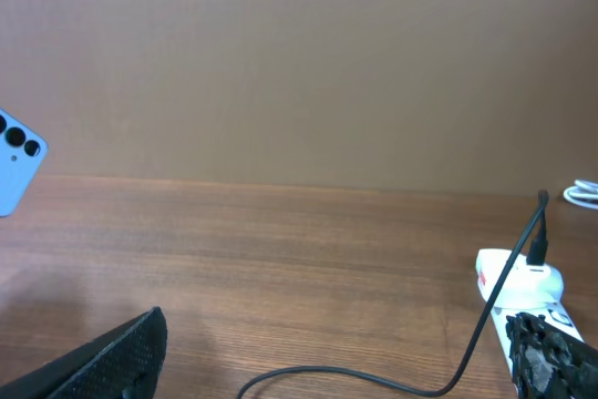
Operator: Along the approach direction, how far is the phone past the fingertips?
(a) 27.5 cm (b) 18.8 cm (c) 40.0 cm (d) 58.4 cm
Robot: (b) 18.8 cm
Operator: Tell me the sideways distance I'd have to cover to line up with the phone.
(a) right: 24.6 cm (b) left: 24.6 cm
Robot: (b) left: 24.6 cm
